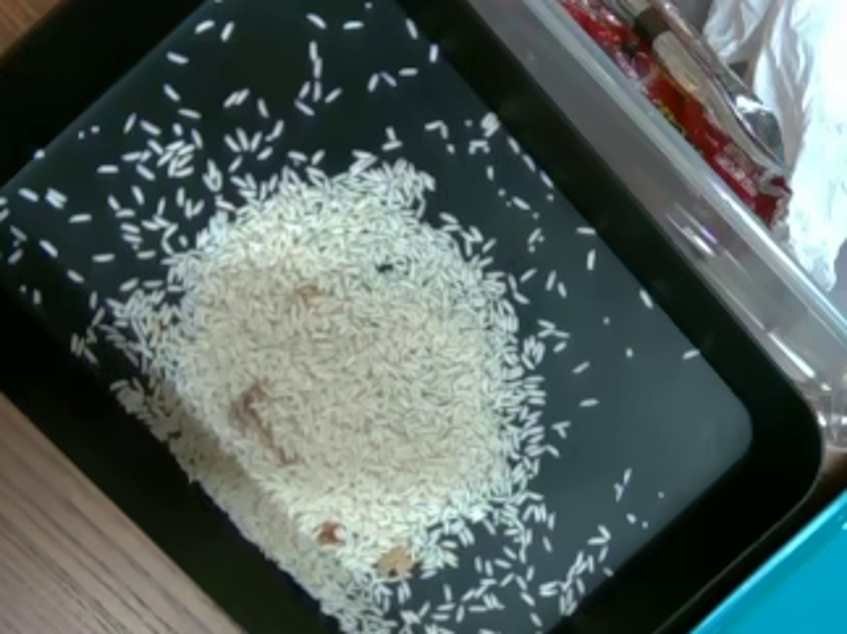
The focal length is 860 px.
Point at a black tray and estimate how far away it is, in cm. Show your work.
Pixel: (22, 106)
Opposite edges: (135, 518), (578, 136)
Size in the image = sqrt((578 - 135)**2 + (518 - 136)**2) = 585 px
Real size ~ 20.4 cm
Distance from the camera = focal length * real size / size in the image = 860 * 20.4 / 585 = 30.0 cm
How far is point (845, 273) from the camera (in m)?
0.32
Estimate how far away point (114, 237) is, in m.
0.30
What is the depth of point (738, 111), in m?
0.27
